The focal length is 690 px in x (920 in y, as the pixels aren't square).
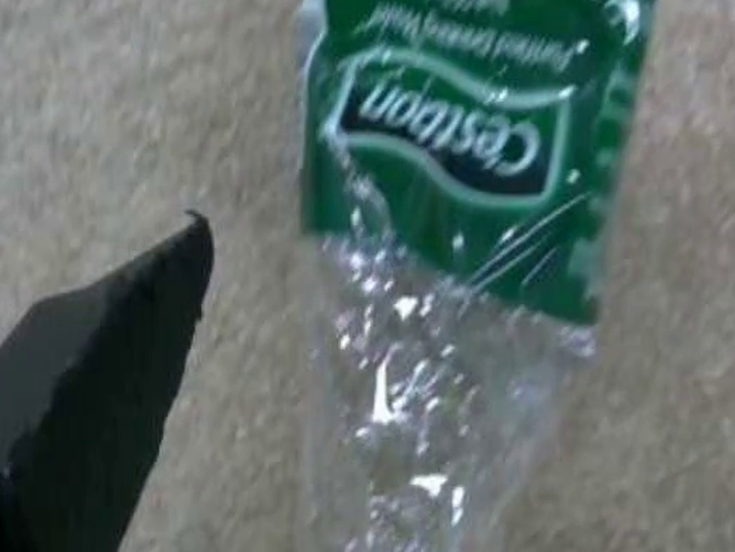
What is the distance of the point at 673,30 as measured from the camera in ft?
0.52

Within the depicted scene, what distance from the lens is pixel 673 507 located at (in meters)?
0.14

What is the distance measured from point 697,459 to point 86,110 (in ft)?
0.50

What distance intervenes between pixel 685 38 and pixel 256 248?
0.11 metres

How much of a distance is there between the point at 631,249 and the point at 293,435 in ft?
0.27

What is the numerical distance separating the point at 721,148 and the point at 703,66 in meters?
0.02

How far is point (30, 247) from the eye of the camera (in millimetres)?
160

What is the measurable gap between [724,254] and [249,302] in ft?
0.36

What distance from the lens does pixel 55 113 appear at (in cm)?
16.4

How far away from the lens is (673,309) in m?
0.15

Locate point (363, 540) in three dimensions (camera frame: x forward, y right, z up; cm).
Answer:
(14.2, -0.1, -4.1)

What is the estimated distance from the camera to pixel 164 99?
6.44 inches

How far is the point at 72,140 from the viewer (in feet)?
0.54

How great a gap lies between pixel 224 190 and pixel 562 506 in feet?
0.30

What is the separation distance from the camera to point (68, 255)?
15.9 centimetres

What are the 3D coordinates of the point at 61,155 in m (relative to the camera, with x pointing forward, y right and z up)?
(0.163, -0.070, 0.021)

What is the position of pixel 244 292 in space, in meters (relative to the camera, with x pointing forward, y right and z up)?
(0.155, -0.027, -0.003)

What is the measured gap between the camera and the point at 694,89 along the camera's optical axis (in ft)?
0.51
